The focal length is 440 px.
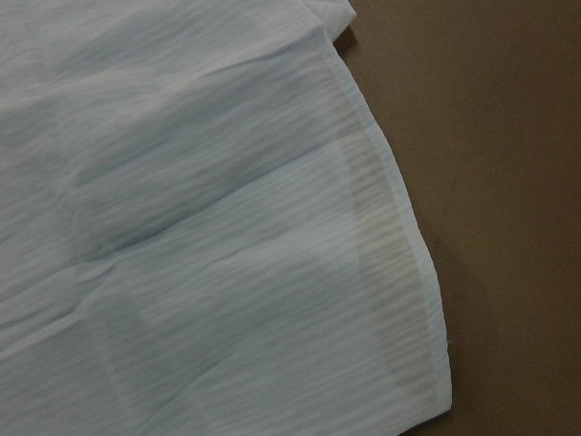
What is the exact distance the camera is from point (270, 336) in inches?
8.32

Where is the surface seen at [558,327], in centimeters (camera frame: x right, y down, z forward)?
(12.0, 4.9, 19.6)

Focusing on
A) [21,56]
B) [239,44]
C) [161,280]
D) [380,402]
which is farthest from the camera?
[21,56]

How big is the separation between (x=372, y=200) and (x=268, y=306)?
73 millimetres

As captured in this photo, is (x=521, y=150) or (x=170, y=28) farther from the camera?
(x=170, y=28)

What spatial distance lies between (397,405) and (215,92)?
182 millimetres

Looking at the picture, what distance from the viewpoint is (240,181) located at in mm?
231

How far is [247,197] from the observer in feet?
0.752

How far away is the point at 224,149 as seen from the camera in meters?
0.233

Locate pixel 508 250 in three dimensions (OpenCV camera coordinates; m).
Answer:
(0.103, 0.015, 0.207)

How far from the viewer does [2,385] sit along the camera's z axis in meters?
0.228

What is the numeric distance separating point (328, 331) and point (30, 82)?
22.7 cm

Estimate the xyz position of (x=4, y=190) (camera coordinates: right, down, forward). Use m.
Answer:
(-0.162, -0.015, 0.251)

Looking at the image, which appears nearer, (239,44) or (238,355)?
(238,355)

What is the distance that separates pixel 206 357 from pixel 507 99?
0.197 metres

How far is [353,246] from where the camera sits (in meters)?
0.215

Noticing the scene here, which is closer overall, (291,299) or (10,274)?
(291,299)

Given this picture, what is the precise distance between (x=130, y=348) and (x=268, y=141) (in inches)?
4.94

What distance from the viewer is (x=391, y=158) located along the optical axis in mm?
225

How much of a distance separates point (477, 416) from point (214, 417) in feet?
0.391

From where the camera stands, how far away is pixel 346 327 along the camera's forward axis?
0.208 metres

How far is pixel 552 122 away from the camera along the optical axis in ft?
0.709

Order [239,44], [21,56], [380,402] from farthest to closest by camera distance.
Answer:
[21,56] > [239,44] > [380,402]
